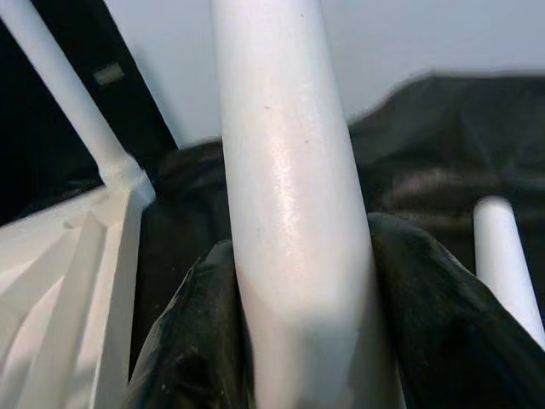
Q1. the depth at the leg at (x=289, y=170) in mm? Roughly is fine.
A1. 77 mm

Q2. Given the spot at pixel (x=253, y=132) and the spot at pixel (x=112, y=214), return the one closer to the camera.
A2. the spot at pixel (x=253, y=132)

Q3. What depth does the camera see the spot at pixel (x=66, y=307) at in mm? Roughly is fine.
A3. 273 mm

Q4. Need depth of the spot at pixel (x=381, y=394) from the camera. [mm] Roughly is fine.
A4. 67 mm

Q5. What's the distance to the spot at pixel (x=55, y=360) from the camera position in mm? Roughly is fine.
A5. 237 mm

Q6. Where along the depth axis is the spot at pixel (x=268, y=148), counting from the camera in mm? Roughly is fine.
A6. 79 mm

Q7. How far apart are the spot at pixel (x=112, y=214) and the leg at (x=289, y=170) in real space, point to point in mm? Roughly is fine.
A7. 371 mm

